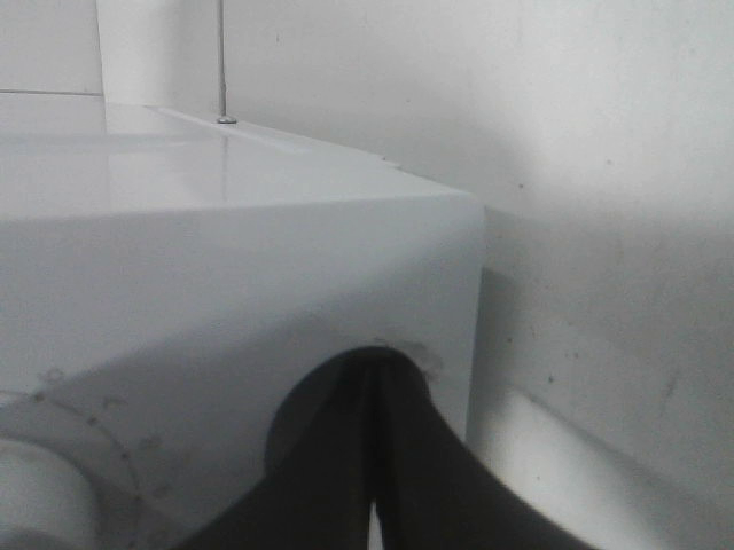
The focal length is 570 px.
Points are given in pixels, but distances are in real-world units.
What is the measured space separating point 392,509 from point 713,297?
6.1 cm

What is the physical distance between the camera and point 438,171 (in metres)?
0.16

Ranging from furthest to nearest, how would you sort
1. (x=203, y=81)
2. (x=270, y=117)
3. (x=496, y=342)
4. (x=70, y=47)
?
(x=70, y=47)
(x=203, y=81)
(x=270, y=117)
(x=496, y=342)

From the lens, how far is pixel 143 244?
0.274 ft

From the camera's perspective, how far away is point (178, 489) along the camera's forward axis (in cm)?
9.5

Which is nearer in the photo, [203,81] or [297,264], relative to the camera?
[297,264]

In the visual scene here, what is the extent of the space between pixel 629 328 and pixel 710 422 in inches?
0.79

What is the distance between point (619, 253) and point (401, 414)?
0.05 m

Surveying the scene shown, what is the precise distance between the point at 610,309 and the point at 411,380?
1.61 inches

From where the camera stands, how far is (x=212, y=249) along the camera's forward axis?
0.09m

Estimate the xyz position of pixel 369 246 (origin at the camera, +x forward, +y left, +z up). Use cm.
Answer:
(10.3, 0.0, 0.1)

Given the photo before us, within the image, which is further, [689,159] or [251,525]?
[689,159]

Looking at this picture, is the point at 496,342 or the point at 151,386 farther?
the point at 496,342

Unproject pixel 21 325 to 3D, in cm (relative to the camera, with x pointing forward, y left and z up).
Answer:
(7.8, 4.7, -1.0)

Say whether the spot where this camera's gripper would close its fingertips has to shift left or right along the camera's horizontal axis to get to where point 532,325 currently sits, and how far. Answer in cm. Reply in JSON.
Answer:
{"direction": "right", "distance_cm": 3.7}

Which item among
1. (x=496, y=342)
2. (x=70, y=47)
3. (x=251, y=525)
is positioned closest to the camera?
(x=251, y=525)

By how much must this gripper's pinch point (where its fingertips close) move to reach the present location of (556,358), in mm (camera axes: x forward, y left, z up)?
(4, -41, 9)

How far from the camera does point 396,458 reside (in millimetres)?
82

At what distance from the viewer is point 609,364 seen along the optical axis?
11.2cm

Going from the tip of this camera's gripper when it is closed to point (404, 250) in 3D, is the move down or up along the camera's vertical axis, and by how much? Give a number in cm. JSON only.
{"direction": "up", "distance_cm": 3.2}

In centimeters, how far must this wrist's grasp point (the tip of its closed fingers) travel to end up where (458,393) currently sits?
1.9

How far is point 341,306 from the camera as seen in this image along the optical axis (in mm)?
102

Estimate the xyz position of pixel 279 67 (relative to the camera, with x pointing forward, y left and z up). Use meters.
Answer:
(0.251, 0.038, 0.081)

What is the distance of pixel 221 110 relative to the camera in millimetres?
330

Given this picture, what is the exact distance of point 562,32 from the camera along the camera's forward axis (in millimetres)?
115

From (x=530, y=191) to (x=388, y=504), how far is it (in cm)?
7.3

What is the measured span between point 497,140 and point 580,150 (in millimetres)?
25
